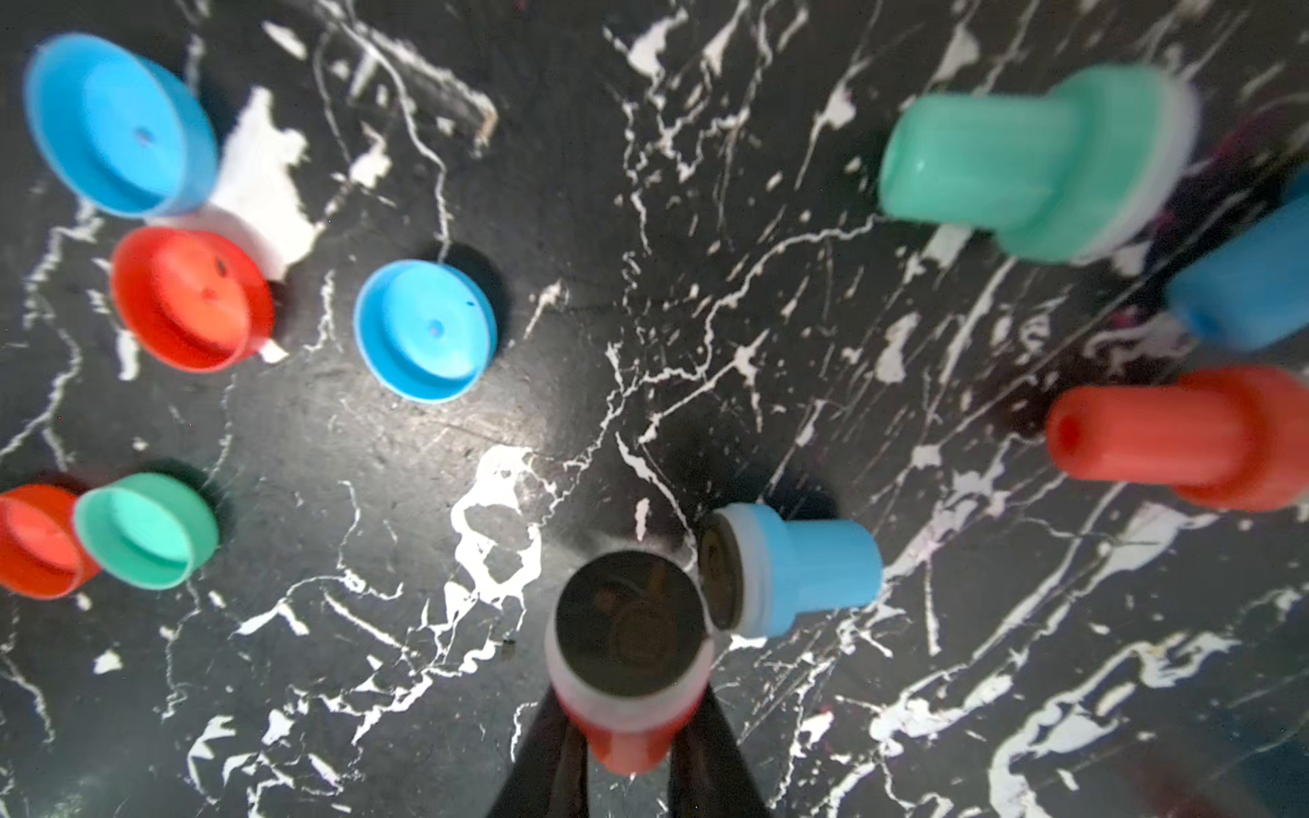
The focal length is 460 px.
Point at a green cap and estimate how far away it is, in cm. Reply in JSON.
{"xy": [147, 526], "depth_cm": 11.2}
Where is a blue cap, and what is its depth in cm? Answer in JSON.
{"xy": [425, 319], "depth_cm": 9.5}
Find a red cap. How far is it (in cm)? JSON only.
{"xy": [193, 296], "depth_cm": 9.5}
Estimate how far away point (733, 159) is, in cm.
8.8
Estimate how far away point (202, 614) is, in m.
0.12
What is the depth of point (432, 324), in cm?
9.5
